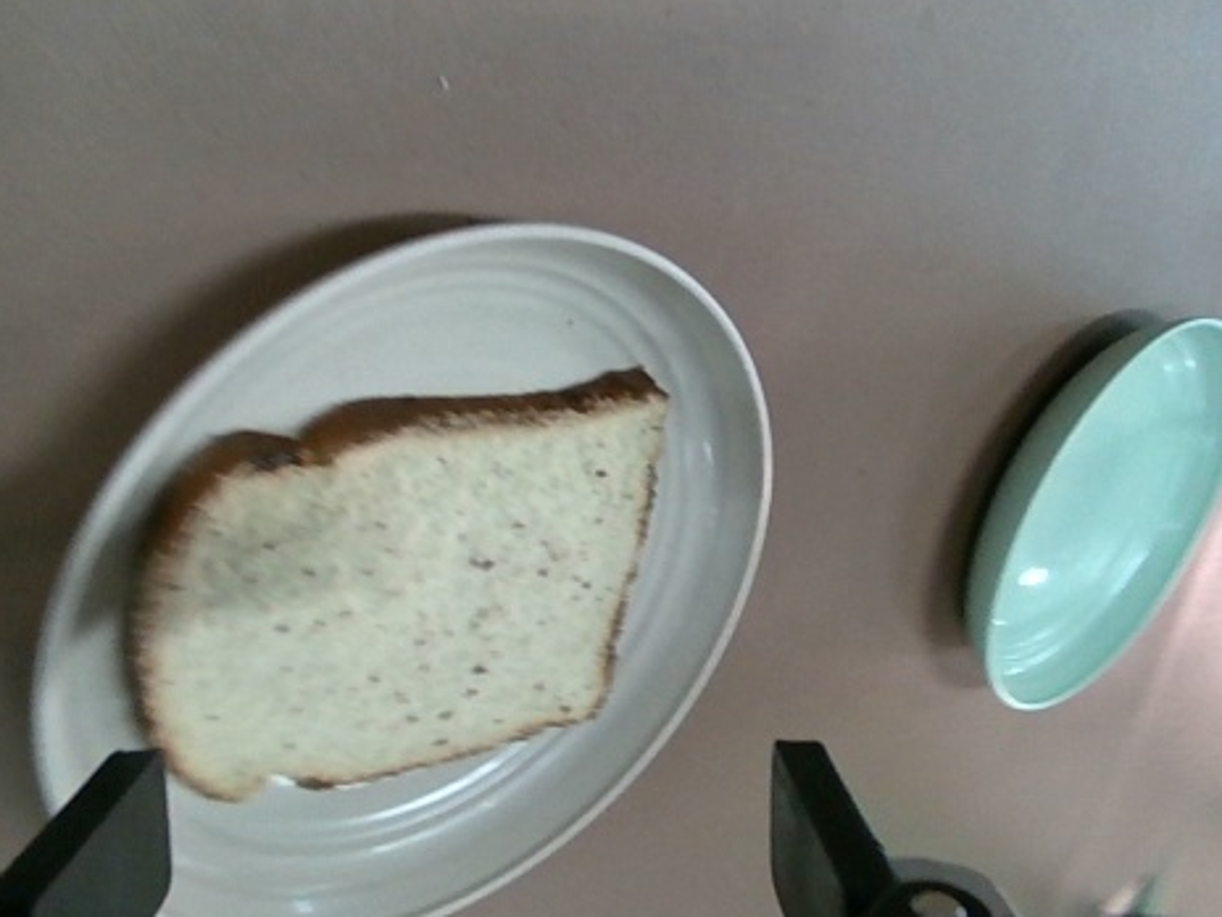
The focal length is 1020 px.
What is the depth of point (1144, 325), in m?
0.467
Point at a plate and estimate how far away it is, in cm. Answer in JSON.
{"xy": [1115, 478], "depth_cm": 49.7}
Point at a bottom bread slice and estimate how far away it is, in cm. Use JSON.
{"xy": [383, 594], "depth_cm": 24.5}
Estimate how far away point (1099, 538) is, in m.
0.511
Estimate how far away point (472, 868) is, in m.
0.295
